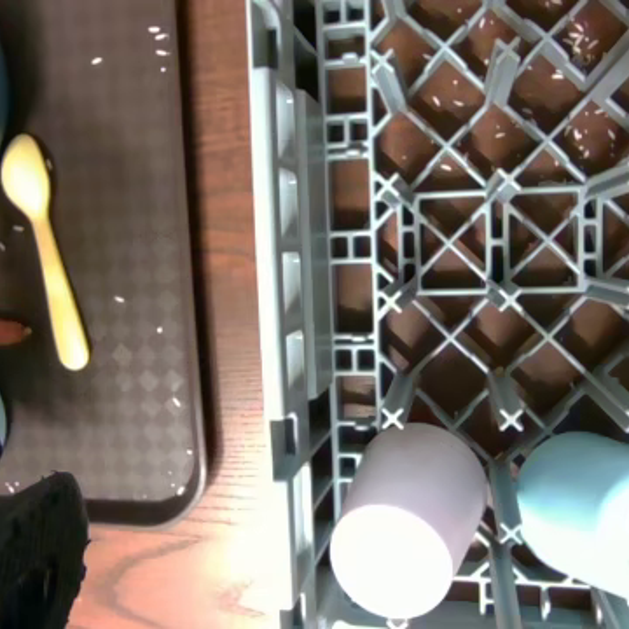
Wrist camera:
Query: Want the black tray near 105,420 closer to the image centre? Push it from which side, right or left?
Result: Left
Query: If a pan meant to centre the black tray near 105,420 went the right way but far too far, which edge of the view would the black tray near 105,420 drift toward, right or left?
Result: Right
